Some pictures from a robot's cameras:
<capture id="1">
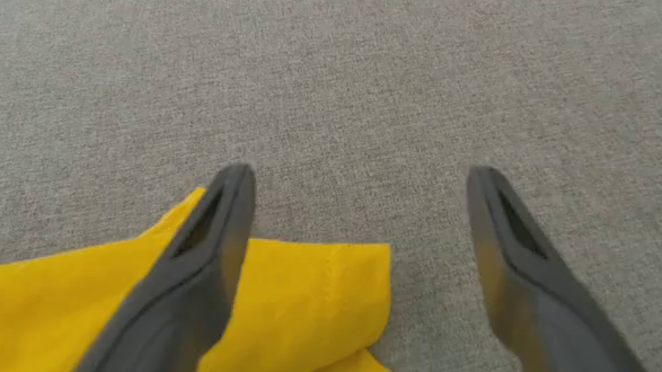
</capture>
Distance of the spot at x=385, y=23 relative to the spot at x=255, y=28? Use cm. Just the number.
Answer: 6.3
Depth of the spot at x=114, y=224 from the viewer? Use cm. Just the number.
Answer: 19.9
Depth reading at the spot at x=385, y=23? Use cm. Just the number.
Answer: 25.6
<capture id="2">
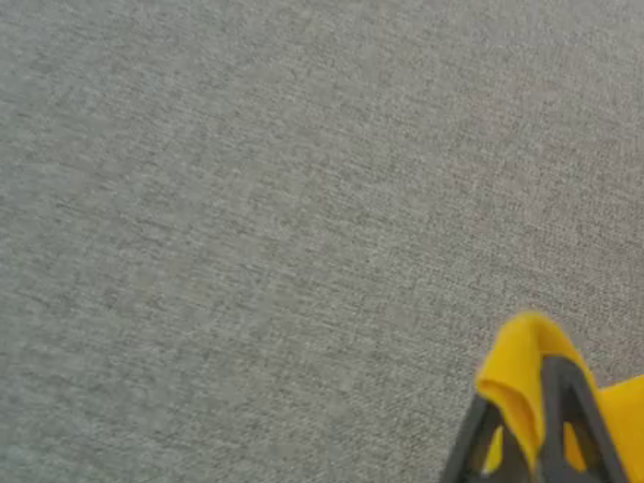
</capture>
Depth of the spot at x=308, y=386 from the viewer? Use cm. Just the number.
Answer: 15.8
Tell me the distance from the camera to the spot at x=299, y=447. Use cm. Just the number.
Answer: 15.0
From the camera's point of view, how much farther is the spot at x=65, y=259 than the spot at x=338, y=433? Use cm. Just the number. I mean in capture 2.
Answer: 2.5
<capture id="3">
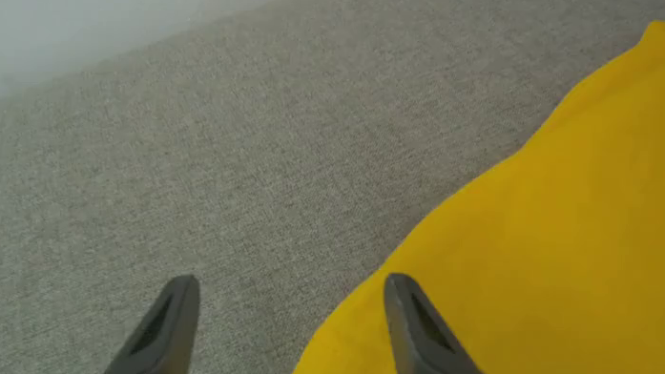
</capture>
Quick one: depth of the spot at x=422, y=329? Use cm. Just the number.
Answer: 8.7
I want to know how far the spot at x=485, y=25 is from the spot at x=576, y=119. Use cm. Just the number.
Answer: 8.5
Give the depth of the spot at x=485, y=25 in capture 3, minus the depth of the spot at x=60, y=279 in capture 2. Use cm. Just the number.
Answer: 6.5
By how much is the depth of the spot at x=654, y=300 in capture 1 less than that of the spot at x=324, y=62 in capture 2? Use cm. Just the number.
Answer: 5.8
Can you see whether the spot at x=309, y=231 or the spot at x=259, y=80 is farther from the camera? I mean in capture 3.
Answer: spot at x=259, y=80
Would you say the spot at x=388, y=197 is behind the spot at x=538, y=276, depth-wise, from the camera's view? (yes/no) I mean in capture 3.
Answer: Yes
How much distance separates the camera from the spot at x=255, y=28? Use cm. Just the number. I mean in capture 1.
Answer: 26.5
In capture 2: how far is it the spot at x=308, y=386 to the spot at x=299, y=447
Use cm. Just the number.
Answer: 1.3
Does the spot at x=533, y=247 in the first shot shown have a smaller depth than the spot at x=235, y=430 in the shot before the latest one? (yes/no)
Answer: Yes
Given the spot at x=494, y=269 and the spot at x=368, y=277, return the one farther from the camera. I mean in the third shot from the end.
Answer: spot at x=368, y=277
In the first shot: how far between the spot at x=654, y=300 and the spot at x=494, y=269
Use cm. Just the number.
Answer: 10.4
